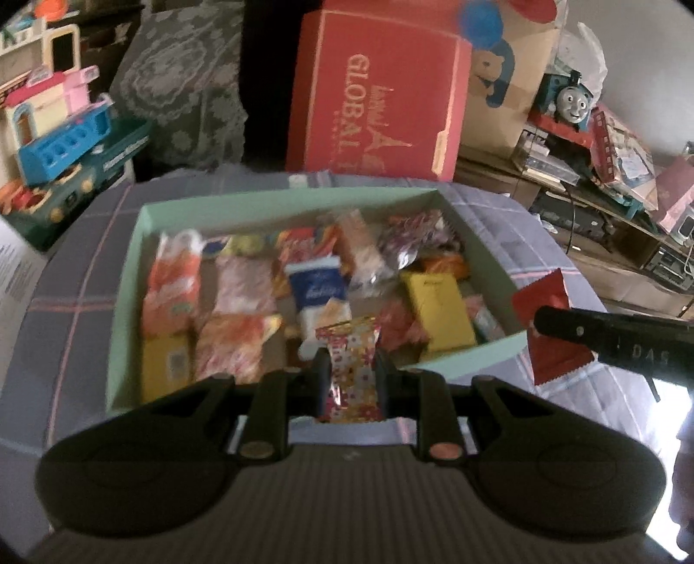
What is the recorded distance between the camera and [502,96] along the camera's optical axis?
0.59 metres

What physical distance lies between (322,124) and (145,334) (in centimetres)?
47.2

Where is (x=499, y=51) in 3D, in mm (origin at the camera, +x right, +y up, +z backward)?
(323, 492, -514)

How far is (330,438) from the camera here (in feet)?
0.76

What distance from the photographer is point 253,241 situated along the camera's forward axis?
346 millimetres

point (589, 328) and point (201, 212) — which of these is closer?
point (589, 328)

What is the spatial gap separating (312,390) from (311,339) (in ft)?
0.55

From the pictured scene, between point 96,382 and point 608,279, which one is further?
point 608,279

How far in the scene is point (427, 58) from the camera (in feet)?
1.64

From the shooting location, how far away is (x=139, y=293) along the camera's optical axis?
0.875 ft

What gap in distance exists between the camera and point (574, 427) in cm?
5.7

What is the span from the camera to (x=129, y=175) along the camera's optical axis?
70.6 cm

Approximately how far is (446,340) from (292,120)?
494 mm

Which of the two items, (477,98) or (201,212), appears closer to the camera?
(201,212)

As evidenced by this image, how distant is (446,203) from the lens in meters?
0.41

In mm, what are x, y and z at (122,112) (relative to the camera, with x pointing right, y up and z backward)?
(-720, 527, -728)

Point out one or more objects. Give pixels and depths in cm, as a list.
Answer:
- toy train (570,102): 55.2 cm
- pale green box (125,304): 22.8 cm
- big red box (377,90): 52.8 cm
- red packet (551,360): 16.6 cm
- cardboard box (512,100): 60.0 cm

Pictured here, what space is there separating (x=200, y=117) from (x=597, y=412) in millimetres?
1049
